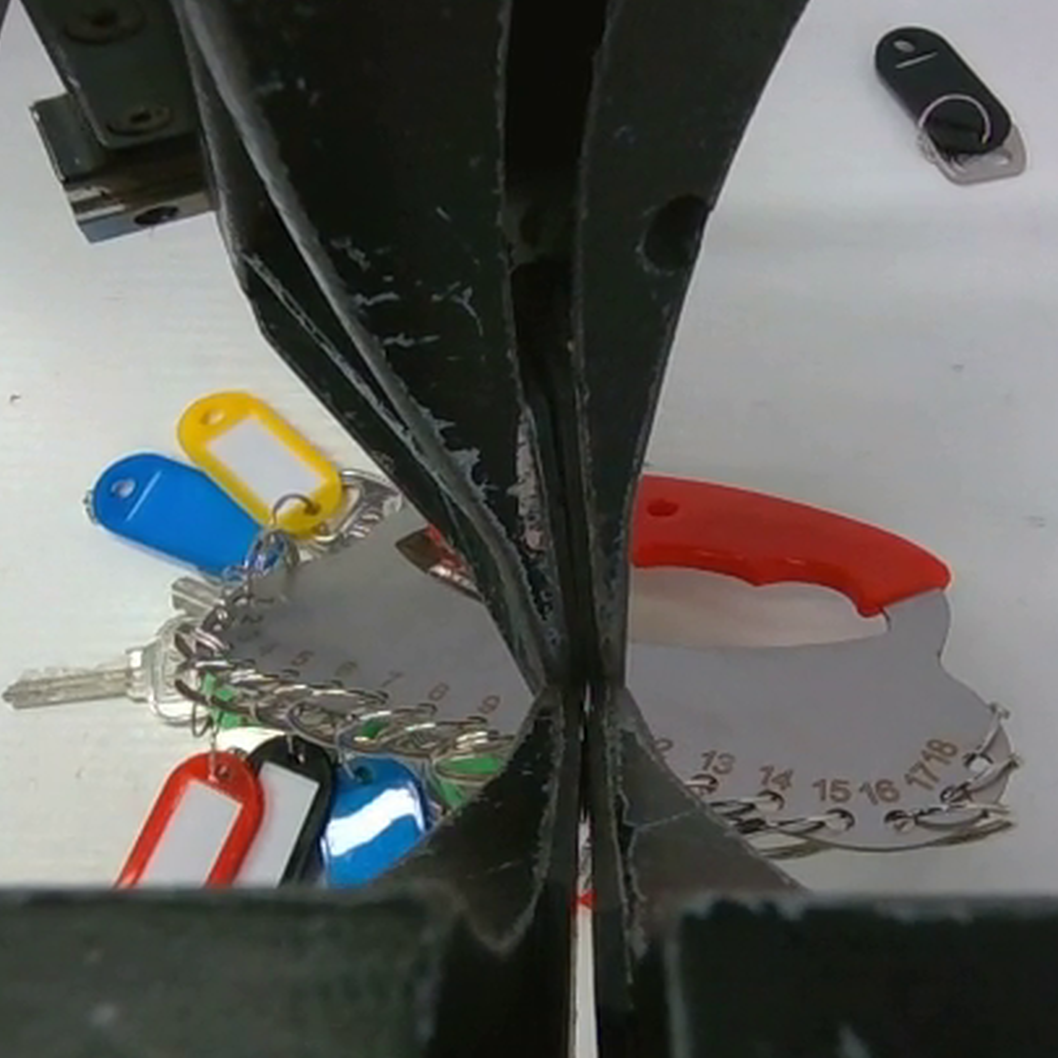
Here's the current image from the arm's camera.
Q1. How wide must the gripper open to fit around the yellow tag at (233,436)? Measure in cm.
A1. I'd estimate 2.1 cm.

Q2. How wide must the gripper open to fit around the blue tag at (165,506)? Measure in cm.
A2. I'd estimate 2.1 cm.

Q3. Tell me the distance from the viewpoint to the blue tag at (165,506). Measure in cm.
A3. I'd say 23.5 cm.

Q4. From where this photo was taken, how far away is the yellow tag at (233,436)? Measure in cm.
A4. 24.5 cm.

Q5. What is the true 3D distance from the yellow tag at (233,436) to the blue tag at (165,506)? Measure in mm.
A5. Just about 24 mm.

